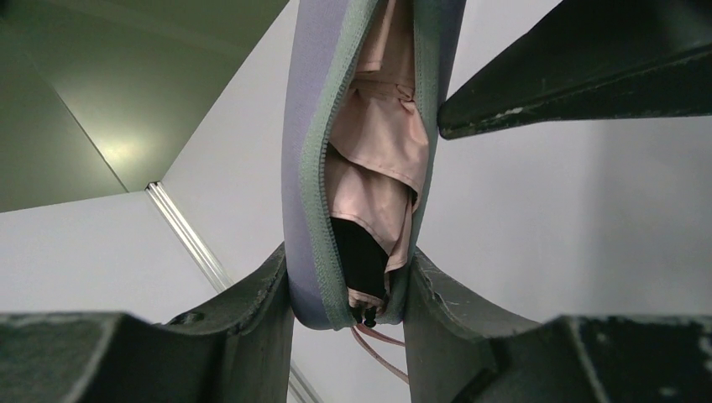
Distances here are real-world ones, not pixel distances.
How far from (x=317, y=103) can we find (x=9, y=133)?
4.805 feet

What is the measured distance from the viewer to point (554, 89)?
93 millimetres

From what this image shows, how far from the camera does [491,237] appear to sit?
2.014ft

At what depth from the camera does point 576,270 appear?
1.879 feet

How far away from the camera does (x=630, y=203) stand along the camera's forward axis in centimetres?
53.0

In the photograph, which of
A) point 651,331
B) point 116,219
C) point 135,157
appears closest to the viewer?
point 651,331

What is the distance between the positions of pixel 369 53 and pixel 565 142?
54.7 centimetres

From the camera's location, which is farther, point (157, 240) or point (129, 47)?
point (129, 47)

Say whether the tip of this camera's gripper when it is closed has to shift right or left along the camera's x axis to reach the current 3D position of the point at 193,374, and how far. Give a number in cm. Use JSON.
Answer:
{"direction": "left", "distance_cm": 2.0}

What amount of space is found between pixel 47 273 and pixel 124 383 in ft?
2.52

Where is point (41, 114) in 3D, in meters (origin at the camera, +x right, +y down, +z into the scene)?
(-1.026, -0.283, 1.157)

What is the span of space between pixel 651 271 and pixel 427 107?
2.009 feet

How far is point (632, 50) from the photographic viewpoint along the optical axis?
0.09 m

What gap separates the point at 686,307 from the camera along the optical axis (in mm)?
524

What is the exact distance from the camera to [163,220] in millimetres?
795

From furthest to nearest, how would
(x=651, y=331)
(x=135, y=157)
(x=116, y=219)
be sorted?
(x=135, y=157) → (x=116, y=219) → (x=651, y=331)

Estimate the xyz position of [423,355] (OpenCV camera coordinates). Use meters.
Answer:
(0.015, 0.035, 0.083)

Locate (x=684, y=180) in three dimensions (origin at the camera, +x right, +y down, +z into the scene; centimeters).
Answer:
(45.6, -3.1, 50.0)

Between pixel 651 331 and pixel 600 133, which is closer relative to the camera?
pixel 651 331

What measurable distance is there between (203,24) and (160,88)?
27.9 cm

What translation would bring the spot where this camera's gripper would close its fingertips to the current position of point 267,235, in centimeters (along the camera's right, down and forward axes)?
(-18.2, 4.8, 57.9)

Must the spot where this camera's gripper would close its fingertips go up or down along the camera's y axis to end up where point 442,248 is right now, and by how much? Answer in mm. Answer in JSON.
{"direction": "down", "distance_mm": 65}

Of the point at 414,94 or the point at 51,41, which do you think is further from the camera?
the point at 51,41

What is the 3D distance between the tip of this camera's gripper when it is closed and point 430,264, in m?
0.04

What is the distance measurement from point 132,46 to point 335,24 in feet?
5.00

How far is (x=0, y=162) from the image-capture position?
40.59 inches

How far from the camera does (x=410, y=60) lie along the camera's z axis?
0.336ft
